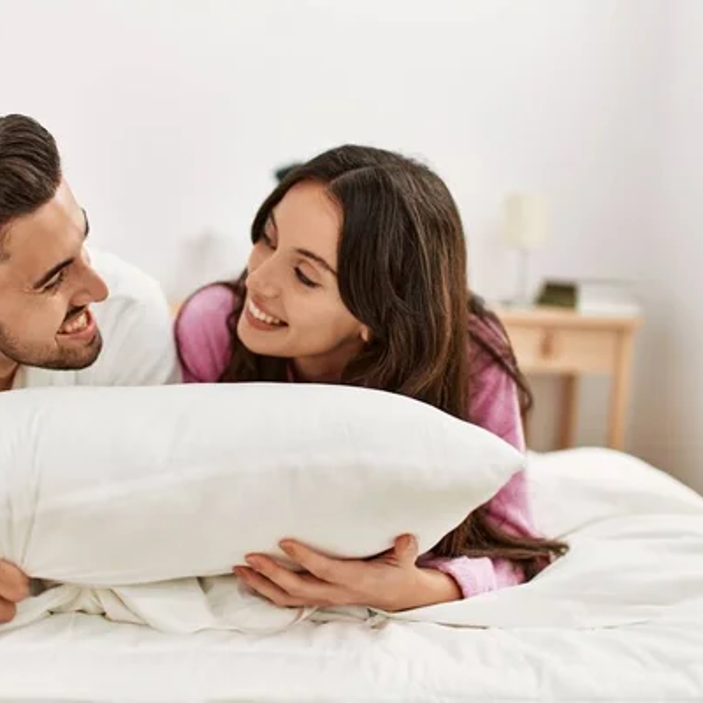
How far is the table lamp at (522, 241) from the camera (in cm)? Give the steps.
Endpoints: (524, 191), (524, 305)
Physical span ≈ 32.8 cm
Span in the image = 305 - 191 = 114 px
Focal length ≈ 910 px
Depth = focal length · physical span / span in the image = 910 · 32.8 / 114 = 261.8 cm
